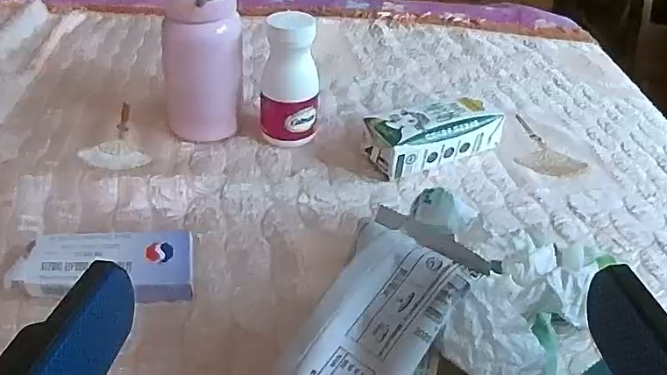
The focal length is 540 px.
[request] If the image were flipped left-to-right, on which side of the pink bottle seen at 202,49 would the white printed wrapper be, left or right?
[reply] left
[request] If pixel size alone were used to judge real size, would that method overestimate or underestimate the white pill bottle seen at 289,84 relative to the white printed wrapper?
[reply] underestimate
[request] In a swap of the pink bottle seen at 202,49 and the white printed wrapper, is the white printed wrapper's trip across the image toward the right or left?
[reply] left
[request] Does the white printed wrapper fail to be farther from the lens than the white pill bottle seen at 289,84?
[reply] yes
